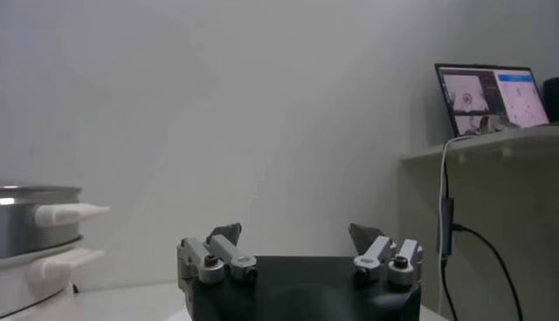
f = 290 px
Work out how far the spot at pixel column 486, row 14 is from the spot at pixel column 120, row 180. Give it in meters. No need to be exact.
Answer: 1.27 meters
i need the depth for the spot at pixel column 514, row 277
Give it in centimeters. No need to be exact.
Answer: 88 centimeters
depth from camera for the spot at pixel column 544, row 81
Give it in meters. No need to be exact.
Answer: 1.04 meters
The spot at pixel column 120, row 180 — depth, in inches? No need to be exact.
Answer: 27 inches
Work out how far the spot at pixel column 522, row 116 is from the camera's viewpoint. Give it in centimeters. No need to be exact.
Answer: 92 centimeters
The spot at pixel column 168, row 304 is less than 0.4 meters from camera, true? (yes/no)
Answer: no
